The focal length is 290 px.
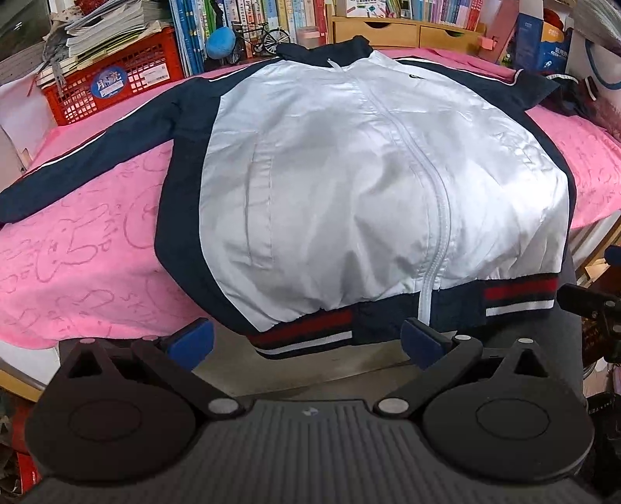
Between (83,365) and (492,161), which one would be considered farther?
(492,161)

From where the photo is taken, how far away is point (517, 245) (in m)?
0.232

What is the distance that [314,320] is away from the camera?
0.244m

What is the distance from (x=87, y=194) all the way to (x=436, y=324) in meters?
0.397

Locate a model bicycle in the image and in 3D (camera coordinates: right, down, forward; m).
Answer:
[268, 39], at (-0.098, -0.501, 0.545)

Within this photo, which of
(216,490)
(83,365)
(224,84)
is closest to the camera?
(216,490)

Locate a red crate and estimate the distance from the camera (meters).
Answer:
(117, 74), 0.459 meters

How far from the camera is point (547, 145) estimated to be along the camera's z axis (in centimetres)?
24.8

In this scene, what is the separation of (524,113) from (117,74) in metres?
0.790

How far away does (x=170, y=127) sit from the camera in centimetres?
31.1

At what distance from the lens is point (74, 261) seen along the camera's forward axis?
19.6cm

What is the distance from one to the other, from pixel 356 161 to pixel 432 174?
63 mm

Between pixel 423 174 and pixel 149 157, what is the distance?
0.283 meters

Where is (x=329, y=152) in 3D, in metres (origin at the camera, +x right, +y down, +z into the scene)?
(0.016, -0.081, 0.227)

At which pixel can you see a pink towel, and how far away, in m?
[78, 248], 0.204 m

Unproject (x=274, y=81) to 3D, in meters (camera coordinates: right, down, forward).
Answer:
(-0.053, -0.255, 0.379)

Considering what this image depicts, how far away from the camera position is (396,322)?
25.4 cm

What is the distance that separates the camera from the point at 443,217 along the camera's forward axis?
0.683 feet

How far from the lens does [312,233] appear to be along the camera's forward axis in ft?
0.655

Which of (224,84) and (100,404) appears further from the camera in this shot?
(224,84)
